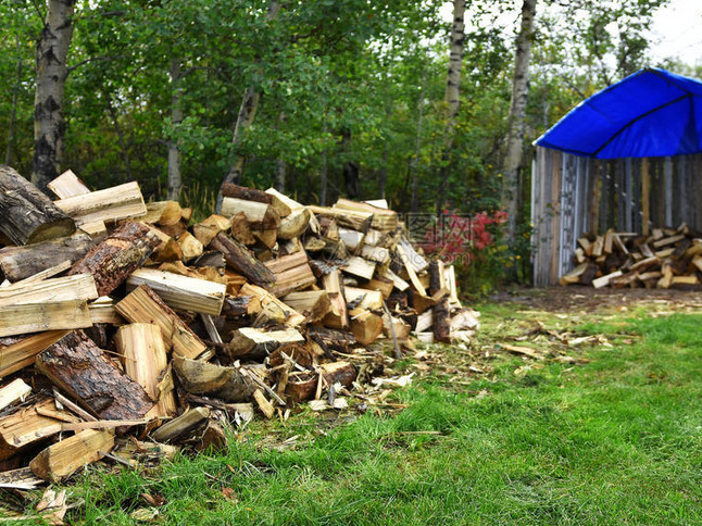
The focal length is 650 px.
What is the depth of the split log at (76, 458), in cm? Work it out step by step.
Edges: (33, 474), (114, 433)
Physical size: about 37.2 cm
Apparent size = sqrt((114 - 33)^2 + (474 - 433)^2) = 91 px
Distance = focal length * physical size / apparent size = 650 * 37.2 / 91 = 265.7 cm
